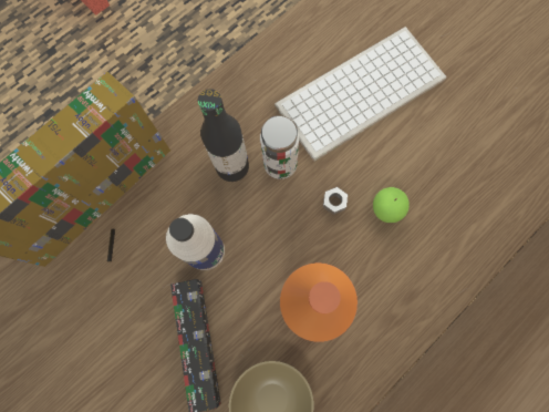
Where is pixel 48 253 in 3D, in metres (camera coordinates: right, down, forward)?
(-0.366, 0.077, 0.708)

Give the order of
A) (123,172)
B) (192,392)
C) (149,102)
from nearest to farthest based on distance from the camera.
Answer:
(192,392), (123,172), (149,102)

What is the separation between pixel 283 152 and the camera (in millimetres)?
648

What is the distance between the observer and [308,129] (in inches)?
30.24

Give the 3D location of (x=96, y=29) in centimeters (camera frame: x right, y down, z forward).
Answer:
(-66.3, -65.9, 166.5)

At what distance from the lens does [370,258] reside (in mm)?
719

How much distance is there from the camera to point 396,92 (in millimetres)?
783

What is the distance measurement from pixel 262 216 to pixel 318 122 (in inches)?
7.78

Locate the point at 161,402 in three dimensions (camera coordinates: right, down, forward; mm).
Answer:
(-178, 310, 667)

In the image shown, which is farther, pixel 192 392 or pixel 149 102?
pixel 149 102

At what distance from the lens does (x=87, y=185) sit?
66.2 centimetres

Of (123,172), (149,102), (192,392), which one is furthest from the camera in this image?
(149,102)

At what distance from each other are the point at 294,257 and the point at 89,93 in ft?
1.29

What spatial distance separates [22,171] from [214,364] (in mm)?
389

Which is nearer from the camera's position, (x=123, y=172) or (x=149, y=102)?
(x=123, y=172)

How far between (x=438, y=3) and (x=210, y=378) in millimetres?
816

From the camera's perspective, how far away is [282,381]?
2.181ft

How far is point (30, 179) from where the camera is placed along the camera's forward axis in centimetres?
57.1

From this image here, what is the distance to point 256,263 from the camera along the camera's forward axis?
0.72m

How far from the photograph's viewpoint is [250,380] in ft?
2.15

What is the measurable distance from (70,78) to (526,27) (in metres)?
1.47

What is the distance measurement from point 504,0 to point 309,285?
0.77m
